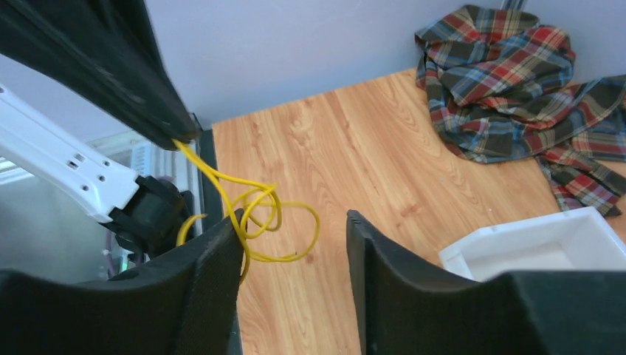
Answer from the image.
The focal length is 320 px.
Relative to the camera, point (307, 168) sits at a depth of 562 millimetres.
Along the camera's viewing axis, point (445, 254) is 408 millimetres out.
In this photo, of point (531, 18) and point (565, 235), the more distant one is point (531, 18).
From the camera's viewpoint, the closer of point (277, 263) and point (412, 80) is point (277, 263).
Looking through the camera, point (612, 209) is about 444 millimetres away.
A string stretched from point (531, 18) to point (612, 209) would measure 390 millimetres.
